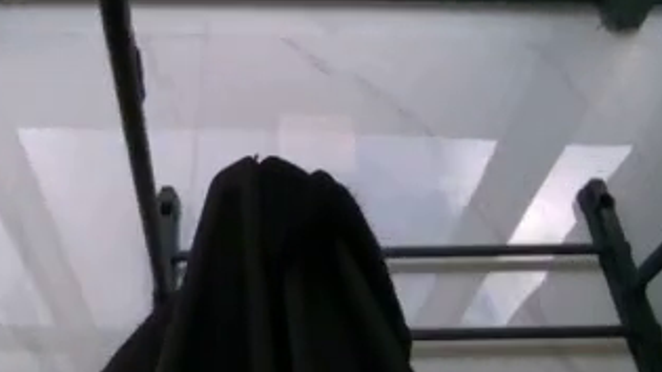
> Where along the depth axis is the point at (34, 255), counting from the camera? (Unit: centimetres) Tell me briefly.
The depth is 93.4 cm.
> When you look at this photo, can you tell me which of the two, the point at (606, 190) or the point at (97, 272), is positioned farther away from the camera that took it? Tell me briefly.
Probably the point at (606, 190).
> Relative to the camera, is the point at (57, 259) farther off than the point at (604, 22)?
Nope
